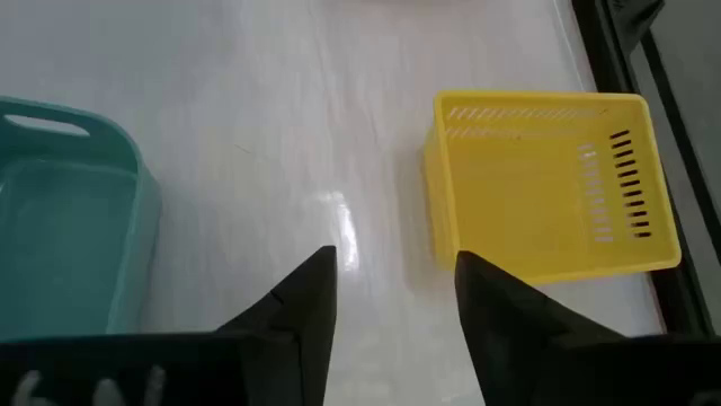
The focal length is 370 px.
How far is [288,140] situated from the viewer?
0.255 m

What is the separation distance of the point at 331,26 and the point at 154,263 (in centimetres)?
21.2

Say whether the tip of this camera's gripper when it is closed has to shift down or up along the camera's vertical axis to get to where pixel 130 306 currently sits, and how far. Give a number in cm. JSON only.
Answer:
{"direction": "down", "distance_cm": 3.0}

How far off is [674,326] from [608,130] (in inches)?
6.60

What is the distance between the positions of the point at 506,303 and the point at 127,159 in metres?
0.224

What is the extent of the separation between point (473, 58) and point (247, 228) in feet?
0.758

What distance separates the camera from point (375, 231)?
0.256 metres

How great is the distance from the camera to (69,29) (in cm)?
23.6

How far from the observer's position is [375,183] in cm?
26.3

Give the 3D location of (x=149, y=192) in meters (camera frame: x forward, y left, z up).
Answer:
(0.188, 0.114, 0.007)

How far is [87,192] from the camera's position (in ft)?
0.700

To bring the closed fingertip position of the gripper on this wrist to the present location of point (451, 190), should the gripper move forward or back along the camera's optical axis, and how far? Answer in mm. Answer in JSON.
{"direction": "forward", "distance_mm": 99}

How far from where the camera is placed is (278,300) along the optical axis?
0.071 m

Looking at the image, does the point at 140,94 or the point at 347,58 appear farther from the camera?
the point at 347,58

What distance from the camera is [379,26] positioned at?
0.292 metres

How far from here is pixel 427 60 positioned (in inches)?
11.66

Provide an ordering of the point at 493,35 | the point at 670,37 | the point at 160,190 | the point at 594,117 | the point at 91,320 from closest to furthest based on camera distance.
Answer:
the point at 91,320, the point at 160,190, the point at 594,117, the point at 493,35, the point at 670,37

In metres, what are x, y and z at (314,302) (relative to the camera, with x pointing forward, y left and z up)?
(0.072, 0.010, -0.019)

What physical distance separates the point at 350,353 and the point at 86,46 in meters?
0.266

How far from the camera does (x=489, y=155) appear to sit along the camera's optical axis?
283 mm

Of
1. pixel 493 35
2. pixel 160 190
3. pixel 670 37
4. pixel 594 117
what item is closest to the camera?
pixel 160 190

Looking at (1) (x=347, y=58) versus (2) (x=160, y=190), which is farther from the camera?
(1) (x=347, y=58)

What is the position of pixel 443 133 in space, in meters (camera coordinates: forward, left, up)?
(0.216, -0.046, 0.043)

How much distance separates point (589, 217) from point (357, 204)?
180mm

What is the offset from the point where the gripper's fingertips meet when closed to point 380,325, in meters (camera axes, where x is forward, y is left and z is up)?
(0.133, 0.001, -0.061)

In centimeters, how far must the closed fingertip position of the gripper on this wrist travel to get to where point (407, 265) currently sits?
14.9

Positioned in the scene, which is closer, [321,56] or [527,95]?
[527,95]
